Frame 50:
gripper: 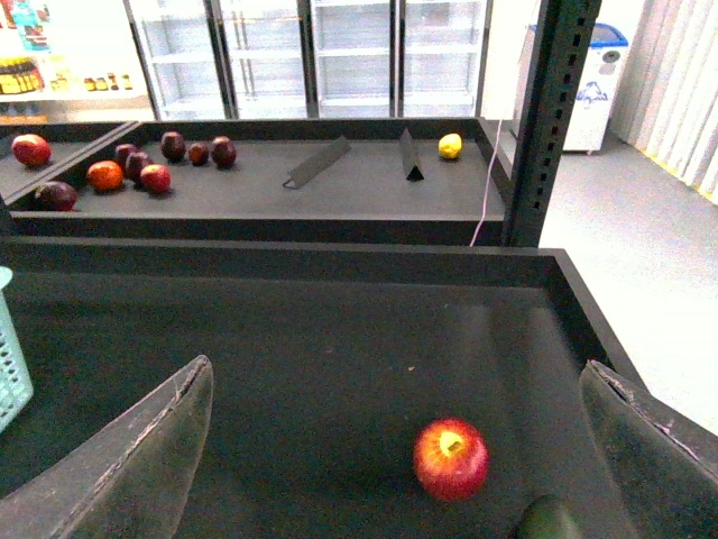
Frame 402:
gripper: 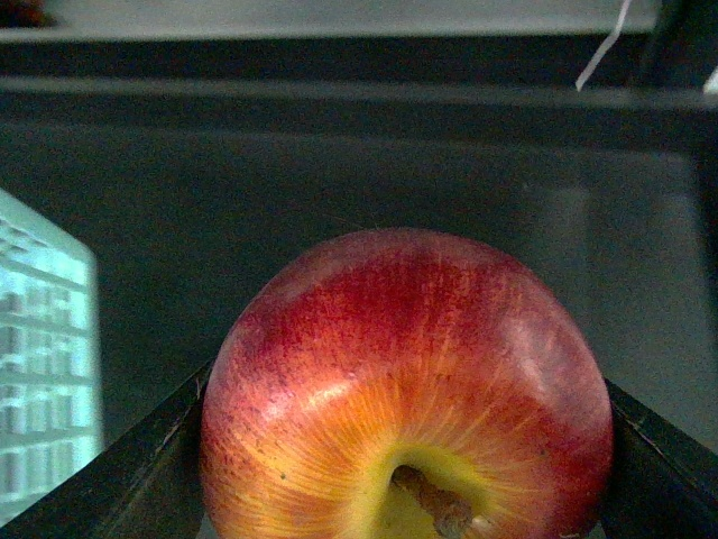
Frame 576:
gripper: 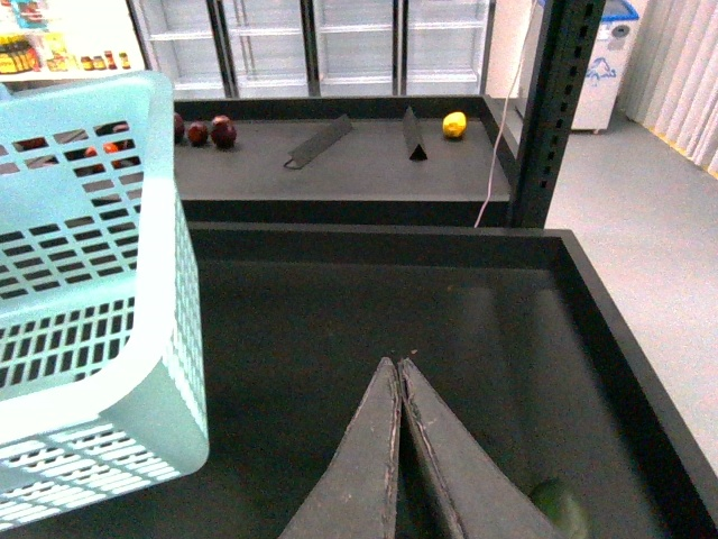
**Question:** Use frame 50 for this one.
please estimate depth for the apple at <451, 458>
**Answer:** The estimated depth of the apple at <451, 458> from the camera is 45.7 cm.

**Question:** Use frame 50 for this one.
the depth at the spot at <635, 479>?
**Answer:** The z-distance from the camera to the spot at <635, 479> is 8.3 cm.

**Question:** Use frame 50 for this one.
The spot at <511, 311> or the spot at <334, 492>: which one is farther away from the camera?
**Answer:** Between the spot at <511, 311> and the spot at <334, 492>, the more distant from the lens is the spot at <511, 311>.

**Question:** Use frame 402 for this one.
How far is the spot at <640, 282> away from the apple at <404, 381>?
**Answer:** From the spot at <640, 282> to the apple at <404, 381> it is 47.1 cm.

